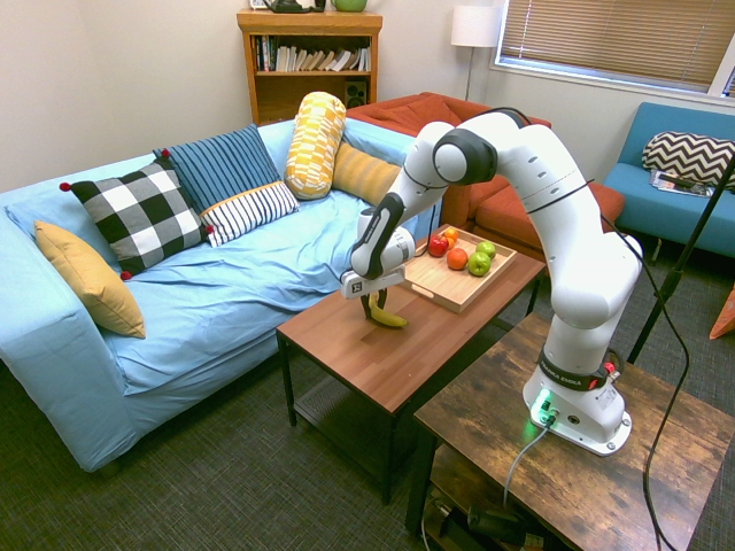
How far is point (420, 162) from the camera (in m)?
0.943
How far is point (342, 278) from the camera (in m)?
1.262
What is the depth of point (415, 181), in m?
0.972
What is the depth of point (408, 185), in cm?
98.4
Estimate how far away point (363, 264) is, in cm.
110.5
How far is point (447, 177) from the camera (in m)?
0.953
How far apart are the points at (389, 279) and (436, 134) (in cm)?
51.8
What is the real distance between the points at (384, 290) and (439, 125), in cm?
56.4
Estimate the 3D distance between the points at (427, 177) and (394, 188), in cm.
8.8
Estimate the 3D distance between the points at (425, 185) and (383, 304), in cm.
49.8
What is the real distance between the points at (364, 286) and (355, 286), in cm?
2.9
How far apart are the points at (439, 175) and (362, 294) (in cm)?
47.5
